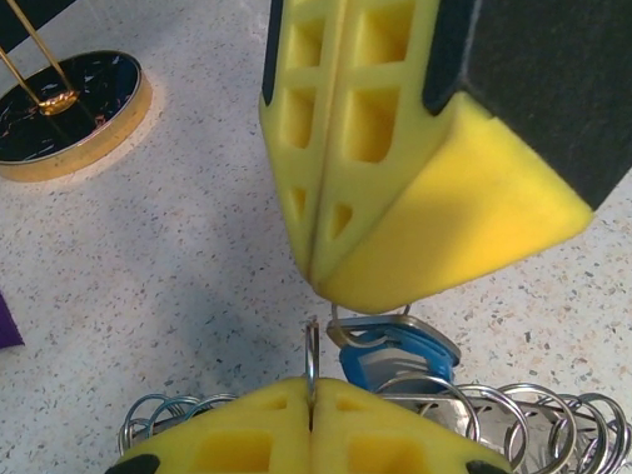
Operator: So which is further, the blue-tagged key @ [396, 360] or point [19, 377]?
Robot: I'd go with point [19, 377].
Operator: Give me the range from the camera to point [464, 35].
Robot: It's 5.2 cm away.
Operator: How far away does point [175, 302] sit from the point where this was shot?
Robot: 29.0 cm from the camera.
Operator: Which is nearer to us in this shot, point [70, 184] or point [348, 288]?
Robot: Point [348, 288] sits closer.
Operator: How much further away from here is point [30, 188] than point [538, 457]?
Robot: It's 18.9 cm farther away.
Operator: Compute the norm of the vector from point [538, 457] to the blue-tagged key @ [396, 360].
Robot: Estimated: 8.7 cm.
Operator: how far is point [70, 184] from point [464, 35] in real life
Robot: Somewhere around 38.9 cm.
